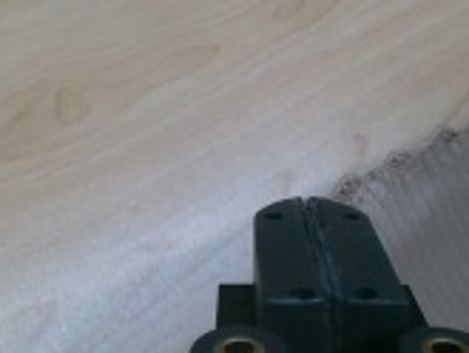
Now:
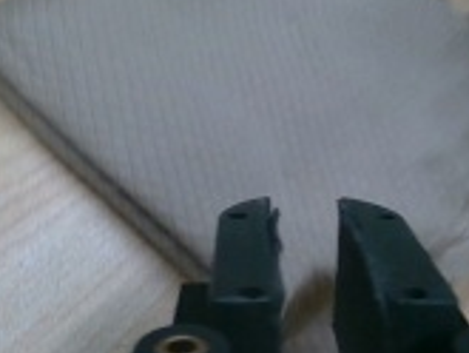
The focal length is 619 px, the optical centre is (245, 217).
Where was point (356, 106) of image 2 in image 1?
out of view
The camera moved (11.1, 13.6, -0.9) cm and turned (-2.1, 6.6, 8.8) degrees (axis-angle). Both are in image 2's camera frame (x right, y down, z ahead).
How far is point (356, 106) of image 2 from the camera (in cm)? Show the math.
In image 1: out of view, so can't triangulate
Estimated depth ≈ 16.9 cm
